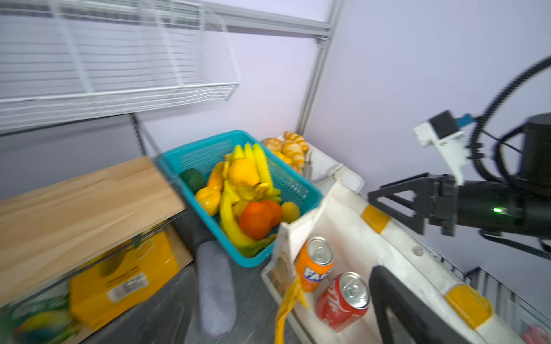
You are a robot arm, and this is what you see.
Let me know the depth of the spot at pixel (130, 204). 0.294 meters
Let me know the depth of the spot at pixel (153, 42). 0.379 meters
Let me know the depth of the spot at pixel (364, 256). 0.334 meters
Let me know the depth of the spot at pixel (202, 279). 0.361 meters
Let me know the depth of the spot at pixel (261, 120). 0.708 meters
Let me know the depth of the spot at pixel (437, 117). 0.261 meters
